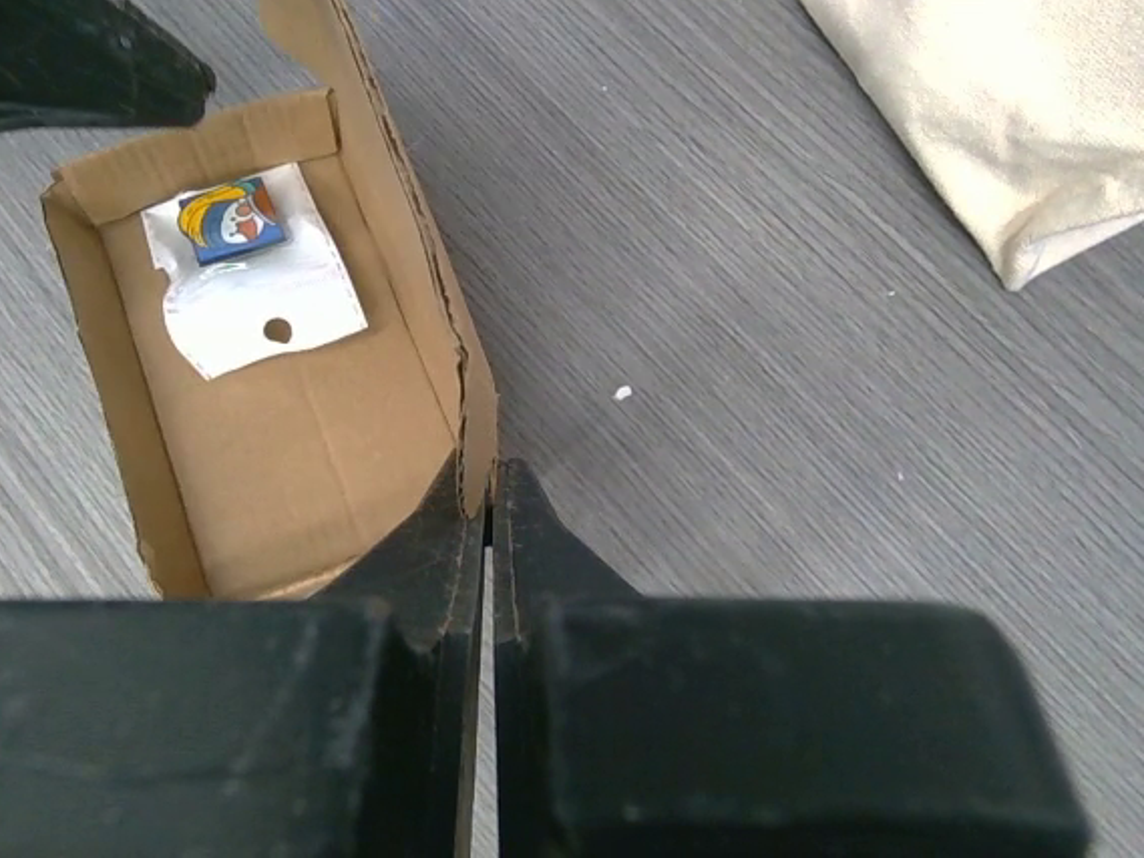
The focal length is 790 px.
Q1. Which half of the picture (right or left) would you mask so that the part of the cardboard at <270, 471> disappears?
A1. left

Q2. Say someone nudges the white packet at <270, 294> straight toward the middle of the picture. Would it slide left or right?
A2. right

